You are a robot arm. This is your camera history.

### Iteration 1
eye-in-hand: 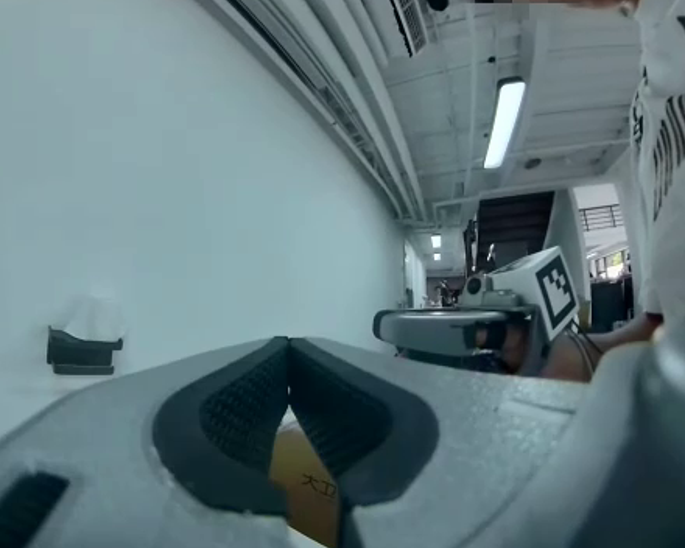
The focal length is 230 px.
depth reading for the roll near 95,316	16in.

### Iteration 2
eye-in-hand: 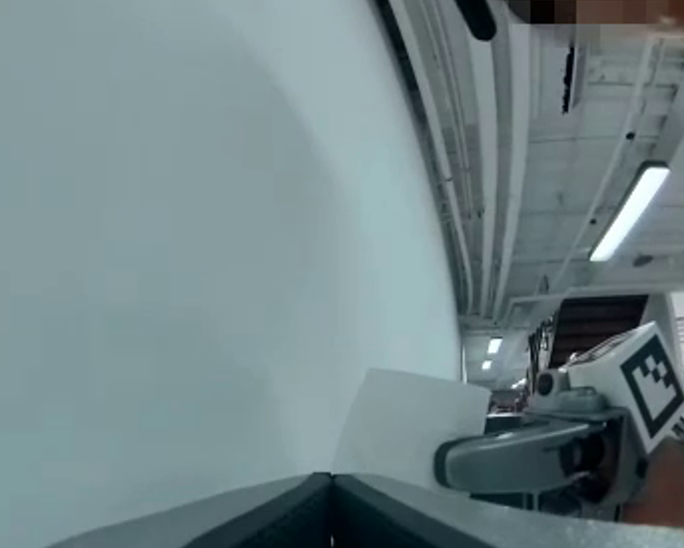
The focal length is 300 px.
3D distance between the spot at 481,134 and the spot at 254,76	56in.
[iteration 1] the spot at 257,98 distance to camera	35in.

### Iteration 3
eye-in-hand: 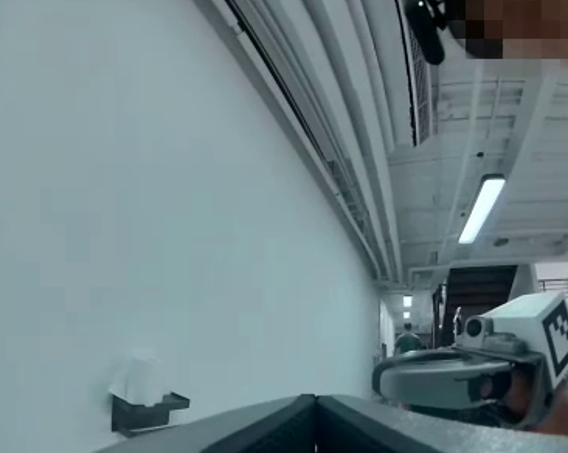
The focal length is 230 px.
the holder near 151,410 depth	16in.
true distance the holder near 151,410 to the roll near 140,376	3in.
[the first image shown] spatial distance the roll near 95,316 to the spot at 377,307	103in.
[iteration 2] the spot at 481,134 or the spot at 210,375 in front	The spot at 210,375.
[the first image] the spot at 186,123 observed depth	23in.
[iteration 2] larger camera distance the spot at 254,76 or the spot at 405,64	The spot at 405,64.
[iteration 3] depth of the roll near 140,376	18in.
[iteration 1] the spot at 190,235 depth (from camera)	26in.
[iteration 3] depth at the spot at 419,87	47in.
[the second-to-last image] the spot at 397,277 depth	29in.
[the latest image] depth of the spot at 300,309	51in.
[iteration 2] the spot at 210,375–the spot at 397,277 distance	23in.
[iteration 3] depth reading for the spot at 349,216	85in.
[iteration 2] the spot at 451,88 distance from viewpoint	50in.
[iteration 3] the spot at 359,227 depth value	95in.
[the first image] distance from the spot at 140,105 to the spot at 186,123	7in.
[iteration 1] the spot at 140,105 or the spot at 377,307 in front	The spot at 140,105.
